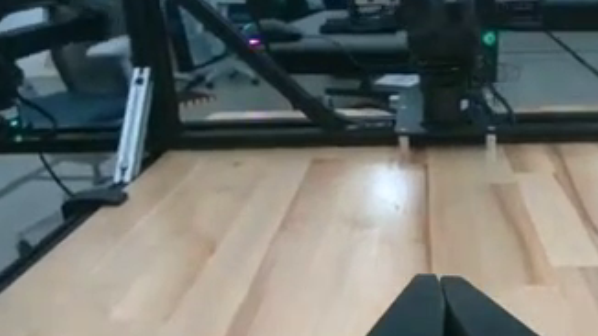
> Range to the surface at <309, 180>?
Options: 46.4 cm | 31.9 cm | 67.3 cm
67.3 cm
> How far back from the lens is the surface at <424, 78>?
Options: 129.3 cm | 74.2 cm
74.2 cm
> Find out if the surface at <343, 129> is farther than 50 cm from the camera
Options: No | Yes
Yes
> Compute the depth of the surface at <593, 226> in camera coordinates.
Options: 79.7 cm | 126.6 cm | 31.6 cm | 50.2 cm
50.2 cm
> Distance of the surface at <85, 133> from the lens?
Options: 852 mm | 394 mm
852 mm
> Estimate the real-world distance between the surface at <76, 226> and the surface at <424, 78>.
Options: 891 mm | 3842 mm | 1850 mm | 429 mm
429 mm
